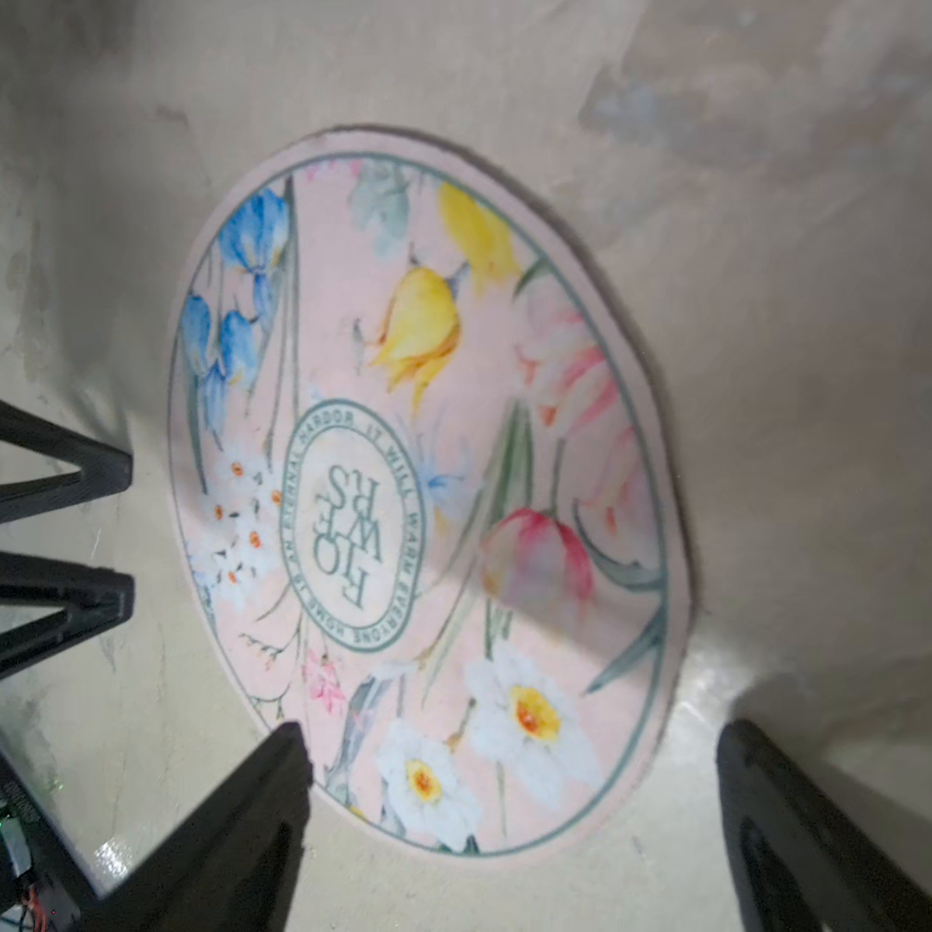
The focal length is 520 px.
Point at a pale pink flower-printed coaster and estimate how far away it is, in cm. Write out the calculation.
Pixel: (427, 512)
Endpoints: (352, 130), (494, 857)
Size in the image = √((494 - 352)² + (857 - 130)²) = 741 px
Real size ≈ 17.2 cm
Depth = focal length × real size / size in the image = 520 × 17.2 / 741 = 12.1 cm
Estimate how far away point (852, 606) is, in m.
0.09
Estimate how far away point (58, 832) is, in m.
0.35
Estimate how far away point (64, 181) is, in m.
0.20
